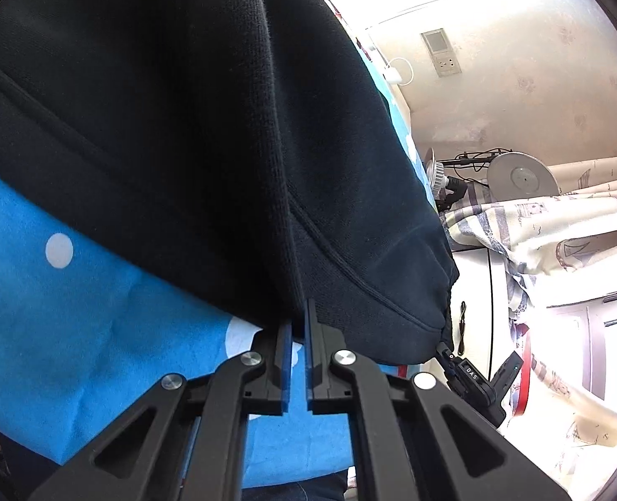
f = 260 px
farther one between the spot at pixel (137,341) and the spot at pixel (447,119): The spot at pixel (447,119)
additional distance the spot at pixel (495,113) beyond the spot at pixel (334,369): 547 mm
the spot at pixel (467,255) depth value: 548 mm
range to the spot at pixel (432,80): 632 mm
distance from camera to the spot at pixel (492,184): 682 mm
